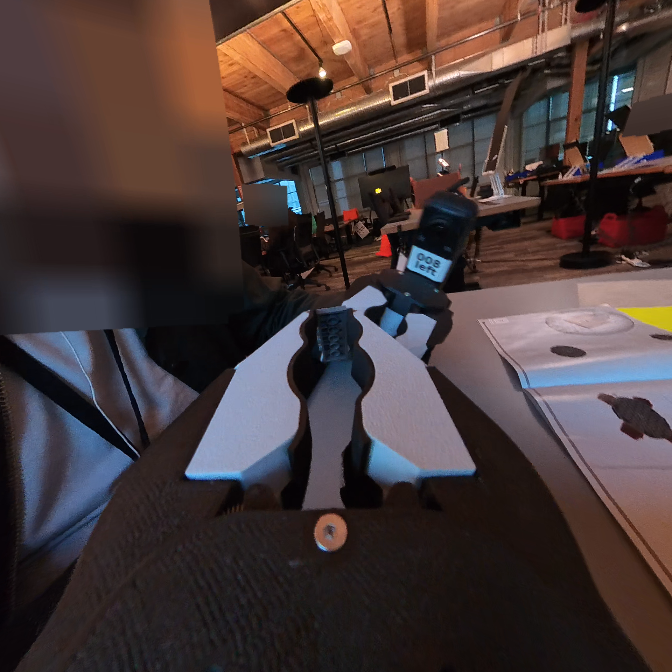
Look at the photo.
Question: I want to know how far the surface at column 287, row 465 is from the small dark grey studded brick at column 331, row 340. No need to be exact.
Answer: 10 cm

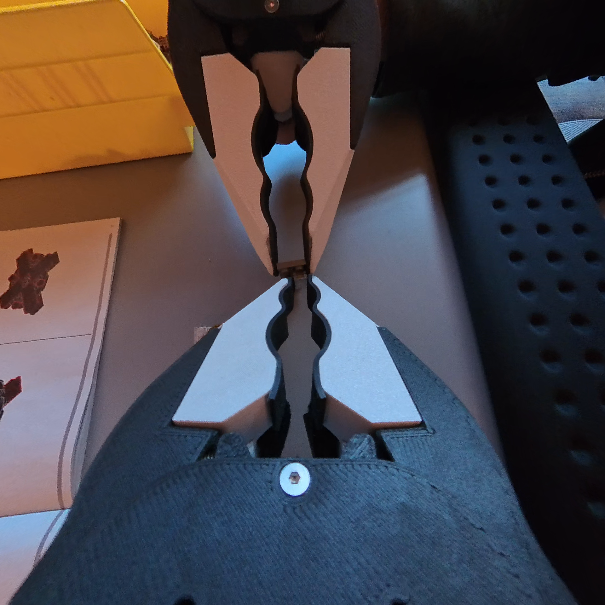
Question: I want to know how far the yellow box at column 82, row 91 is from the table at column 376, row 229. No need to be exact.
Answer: 23 cm

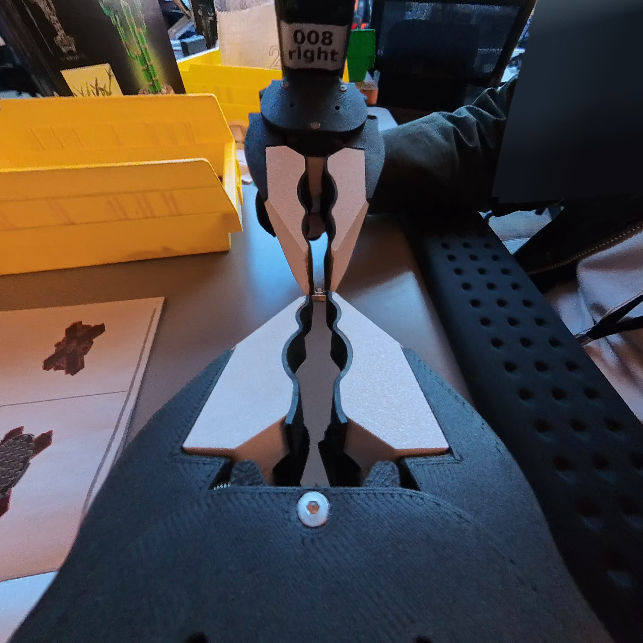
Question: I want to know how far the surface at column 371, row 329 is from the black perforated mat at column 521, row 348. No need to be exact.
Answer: 17 cm

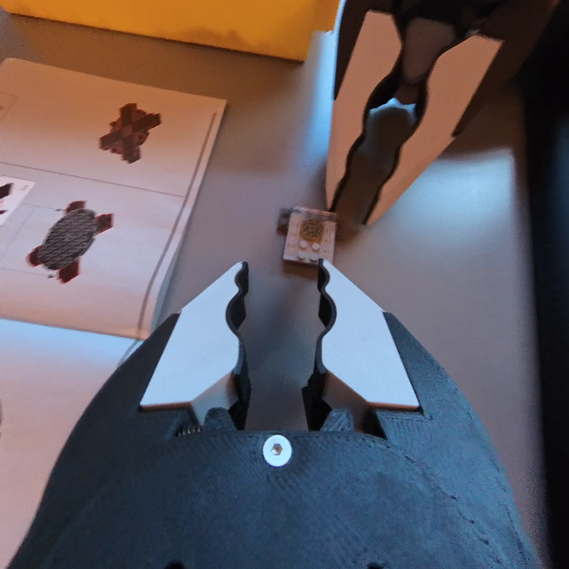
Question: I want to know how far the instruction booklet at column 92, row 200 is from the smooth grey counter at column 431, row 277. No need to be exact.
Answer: 24 cm

